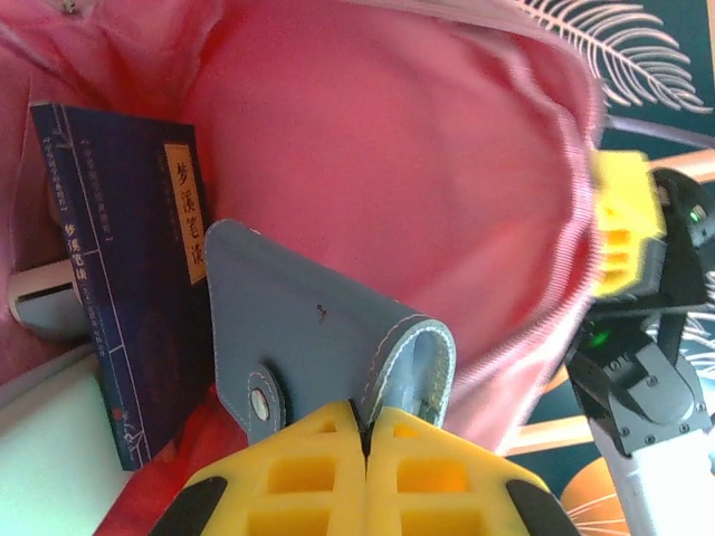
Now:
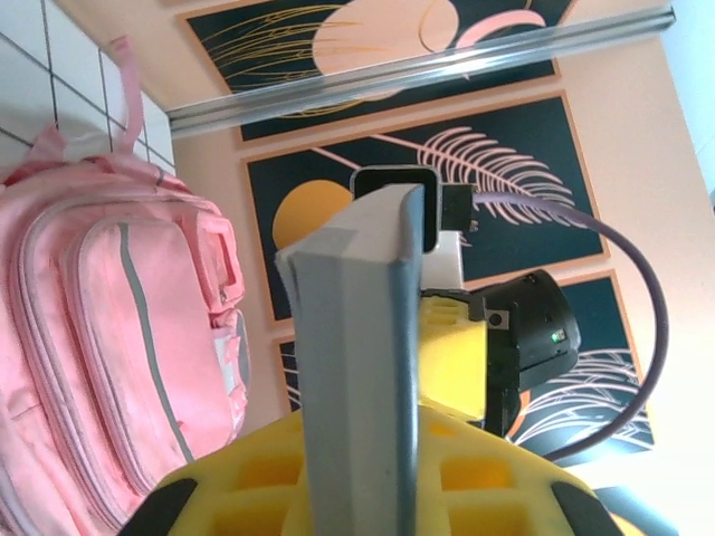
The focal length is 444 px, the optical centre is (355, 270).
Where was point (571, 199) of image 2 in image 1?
[688, 71]
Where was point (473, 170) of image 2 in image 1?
[555, 27]
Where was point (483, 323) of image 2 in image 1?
moved
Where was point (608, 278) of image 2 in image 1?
out of view
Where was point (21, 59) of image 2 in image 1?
out of view
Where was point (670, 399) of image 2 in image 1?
out of view
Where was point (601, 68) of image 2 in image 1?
out of view
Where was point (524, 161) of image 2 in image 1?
[629, 13]
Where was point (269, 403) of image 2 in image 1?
hidden
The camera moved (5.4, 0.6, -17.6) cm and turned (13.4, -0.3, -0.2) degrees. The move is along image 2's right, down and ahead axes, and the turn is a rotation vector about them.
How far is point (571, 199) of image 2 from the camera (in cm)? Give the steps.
Same point in image 1: (688, 71)
Lens distortion: small
With the camera's turn undone = (688, 71) rotated by (-13.4, 0.3, 0.2) degrees = (668, 186)
Parallax in x = 668 - 571 = 97 px
Pixels from centre = 668 - 355 = 313 px
Depth = (focal length * move right - pixels from centre * move ahead) / parallax = (444 * 5.4 - 313 * (-17.6)) / 97 = (2397.6 - (-5508.8)) / 97 = 7906.4 / 97 = 81.5 cm
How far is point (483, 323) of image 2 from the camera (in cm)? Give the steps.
Same point in image 1: it moved, so can't triangulate
Depth by eye ~ 15.5 cm
